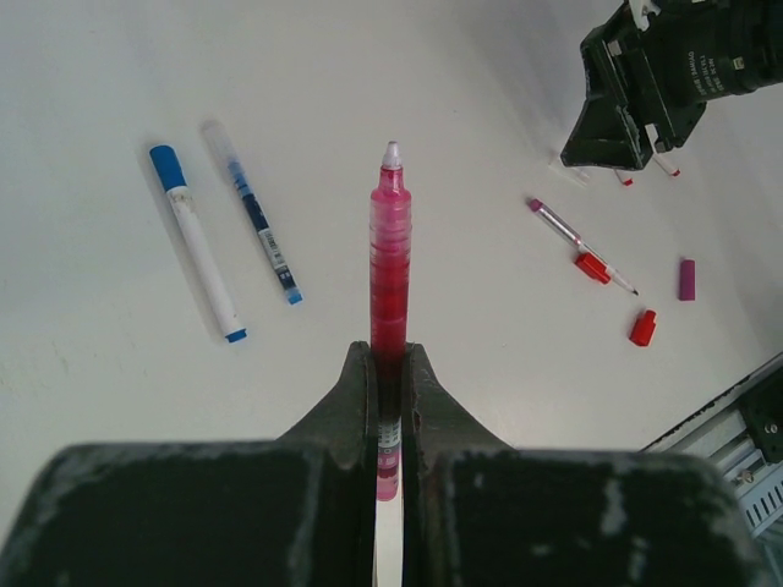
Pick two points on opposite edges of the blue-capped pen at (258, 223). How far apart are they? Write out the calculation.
Actual size ≈ 14.8 cm
Edge pixels: (208, 122), (298, 301)
Size in pixels = √((298 - 208)² + (301 - 122)²) = 200 px
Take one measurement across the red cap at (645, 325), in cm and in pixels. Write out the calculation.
Actual size ≈ 3.5 cm
Edge pixels: (637, 345), (651, 311)
Size in pixels = √((651 - 637)² + (345 - 311)²) = 37 px
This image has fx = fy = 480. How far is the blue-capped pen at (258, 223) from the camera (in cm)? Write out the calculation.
Distance from the camera = focal length × actual size / size in pixels = 480 × 14.8 / 200 = 35.5 cm
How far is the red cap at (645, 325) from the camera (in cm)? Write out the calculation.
Distance from the camera = focal length × actual size / size in pixels = 480 × 3.5 / 37 = 45.4 cm
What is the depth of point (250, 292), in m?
0.341
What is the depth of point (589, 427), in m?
0.412
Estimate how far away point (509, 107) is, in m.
0.431
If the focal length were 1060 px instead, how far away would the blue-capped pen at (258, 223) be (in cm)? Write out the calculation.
Distance from the camera = focal length × actual size / size in pixels = 1060 × 14.8 / 200 = 78.4 cm
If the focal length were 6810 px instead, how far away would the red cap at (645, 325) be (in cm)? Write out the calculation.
Distance from the camera = focal length × actual size / size in pixels = 6810 × 3.5 / 37 = 644.2 cm
